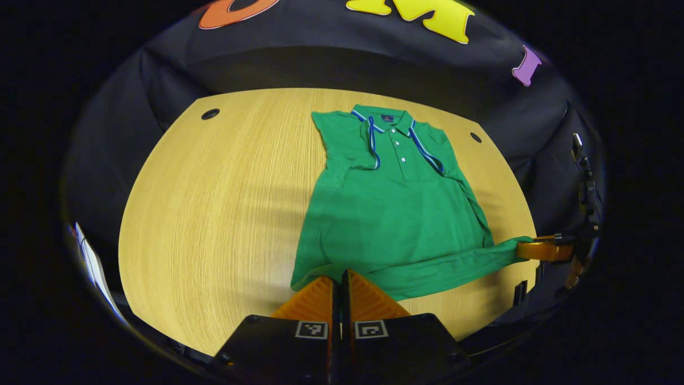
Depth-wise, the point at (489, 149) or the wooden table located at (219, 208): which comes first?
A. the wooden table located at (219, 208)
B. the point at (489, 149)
A.
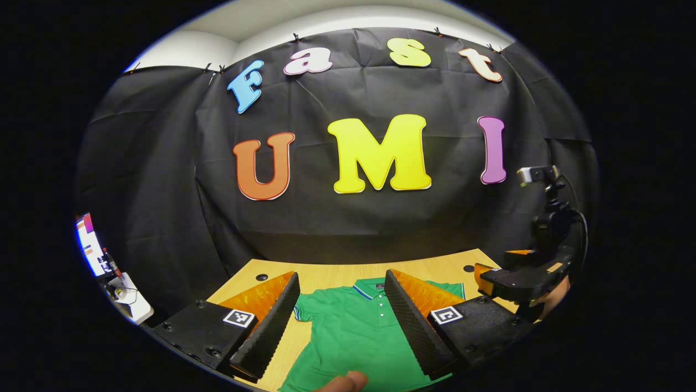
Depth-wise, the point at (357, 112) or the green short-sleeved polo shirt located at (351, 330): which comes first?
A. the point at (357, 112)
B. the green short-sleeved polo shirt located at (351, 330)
B.
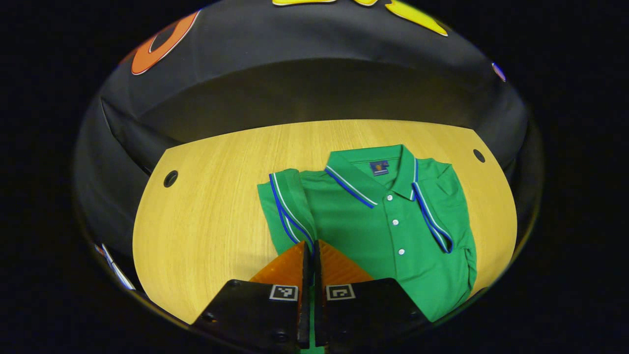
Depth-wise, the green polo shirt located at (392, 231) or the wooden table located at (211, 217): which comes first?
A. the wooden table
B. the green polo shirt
B.
